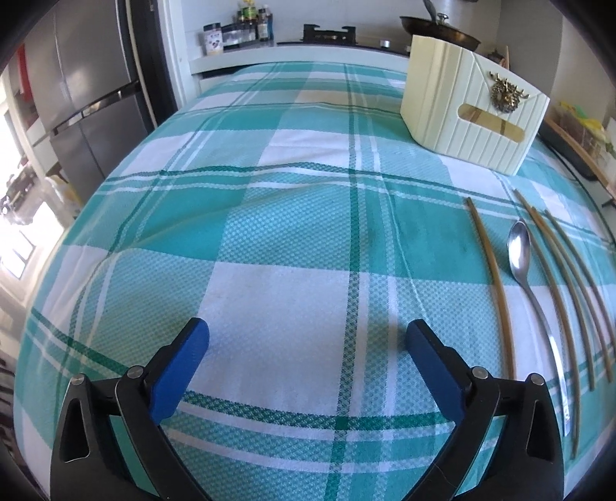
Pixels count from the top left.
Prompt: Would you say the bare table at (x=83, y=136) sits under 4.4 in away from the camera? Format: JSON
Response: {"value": null}

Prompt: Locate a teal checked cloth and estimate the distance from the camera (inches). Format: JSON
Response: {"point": [293, 216], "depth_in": 6.0}

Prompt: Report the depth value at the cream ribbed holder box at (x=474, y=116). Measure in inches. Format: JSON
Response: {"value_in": 6.5}

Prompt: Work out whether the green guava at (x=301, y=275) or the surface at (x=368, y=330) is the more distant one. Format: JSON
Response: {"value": null}

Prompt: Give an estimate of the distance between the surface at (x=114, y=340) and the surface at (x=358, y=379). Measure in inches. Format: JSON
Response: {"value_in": 5.4}

